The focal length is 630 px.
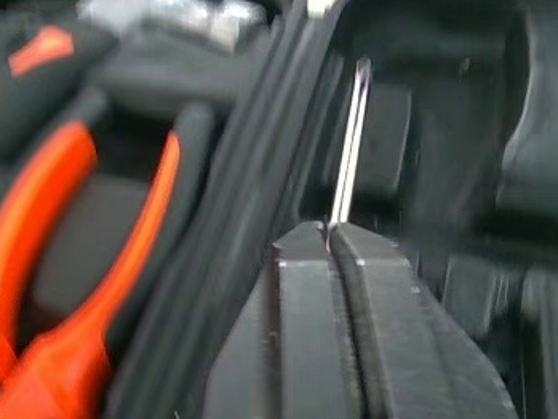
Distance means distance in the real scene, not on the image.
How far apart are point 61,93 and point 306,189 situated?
0.084 meters

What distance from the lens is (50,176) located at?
0.557ft

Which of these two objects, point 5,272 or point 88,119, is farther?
point 88,119

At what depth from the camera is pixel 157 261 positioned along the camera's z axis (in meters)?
0.153

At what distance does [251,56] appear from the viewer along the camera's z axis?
0.204m

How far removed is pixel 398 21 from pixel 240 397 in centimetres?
18.4

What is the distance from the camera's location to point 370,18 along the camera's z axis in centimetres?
21.7

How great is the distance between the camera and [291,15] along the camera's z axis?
0.210 meters

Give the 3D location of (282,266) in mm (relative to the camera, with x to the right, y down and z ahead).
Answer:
(0, 7, 74)

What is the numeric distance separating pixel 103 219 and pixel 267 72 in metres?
0.067

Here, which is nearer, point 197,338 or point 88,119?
point 197,338

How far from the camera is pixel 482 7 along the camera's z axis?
21.9 centimetres

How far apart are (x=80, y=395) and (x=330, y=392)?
90mm

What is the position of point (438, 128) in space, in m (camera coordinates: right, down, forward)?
(0.050, -0.025, 0.198)

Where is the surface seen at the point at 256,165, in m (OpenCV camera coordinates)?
(-0.006, -0.012, 0.168)

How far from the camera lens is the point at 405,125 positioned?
7.44 inches

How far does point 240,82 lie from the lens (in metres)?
0.194

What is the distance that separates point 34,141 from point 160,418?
0.314 feet

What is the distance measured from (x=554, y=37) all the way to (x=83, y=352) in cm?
17.1

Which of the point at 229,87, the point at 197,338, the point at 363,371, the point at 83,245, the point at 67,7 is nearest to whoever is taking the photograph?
the point at 363,371

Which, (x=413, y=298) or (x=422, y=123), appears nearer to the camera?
(x=413, y=298)

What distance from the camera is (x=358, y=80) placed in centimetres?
20.4

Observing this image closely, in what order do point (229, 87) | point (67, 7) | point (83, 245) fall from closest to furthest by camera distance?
point (83, 245), point (229, 87), point (67, 7)
